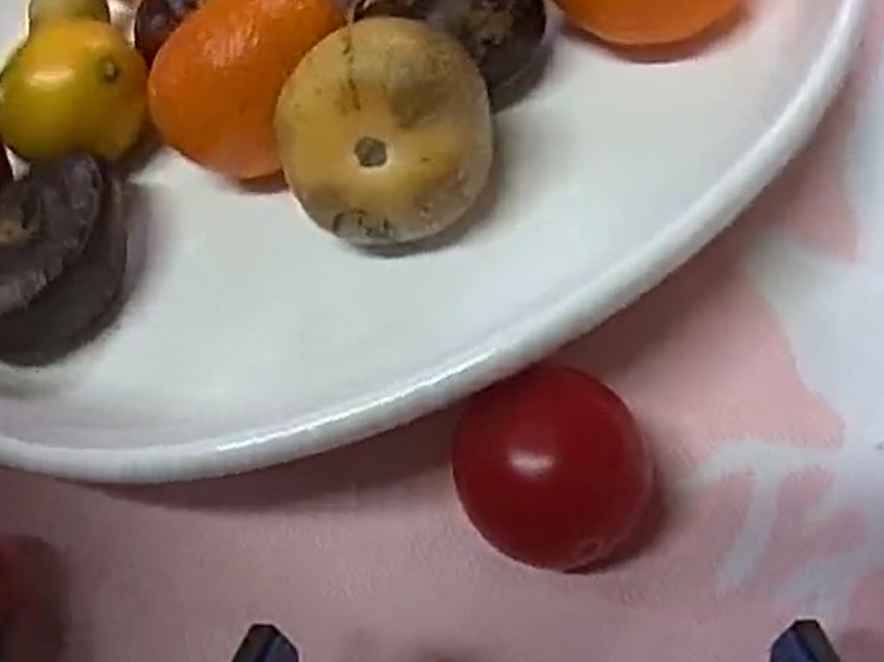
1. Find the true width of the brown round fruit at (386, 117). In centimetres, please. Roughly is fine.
4 cm.
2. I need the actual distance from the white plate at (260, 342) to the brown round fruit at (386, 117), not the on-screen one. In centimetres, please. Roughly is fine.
5 cm.
